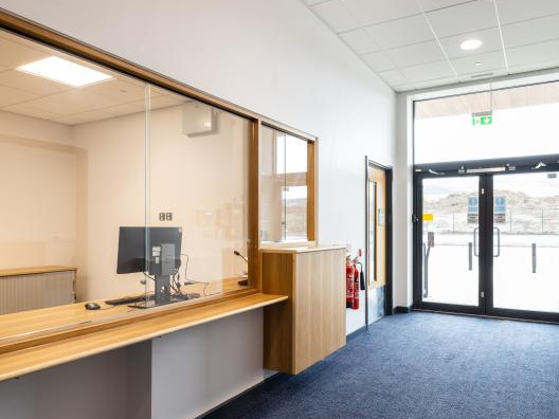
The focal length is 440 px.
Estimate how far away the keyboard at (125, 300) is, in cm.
266.0
